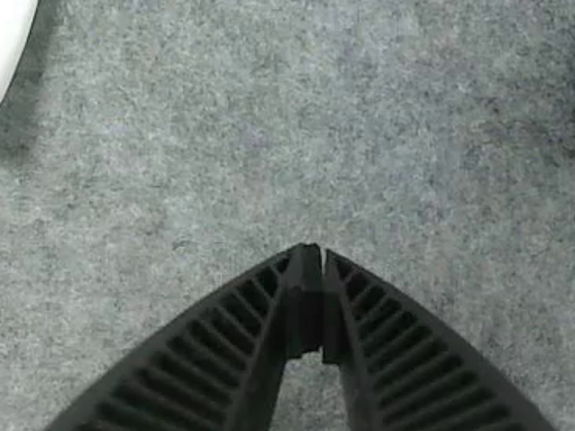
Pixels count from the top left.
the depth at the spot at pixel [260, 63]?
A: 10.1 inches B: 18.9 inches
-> A
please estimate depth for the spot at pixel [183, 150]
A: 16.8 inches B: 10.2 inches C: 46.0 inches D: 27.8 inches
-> B
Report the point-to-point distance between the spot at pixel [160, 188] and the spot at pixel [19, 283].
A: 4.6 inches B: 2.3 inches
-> B
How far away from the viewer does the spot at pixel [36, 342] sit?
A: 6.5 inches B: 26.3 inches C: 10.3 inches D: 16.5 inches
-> C
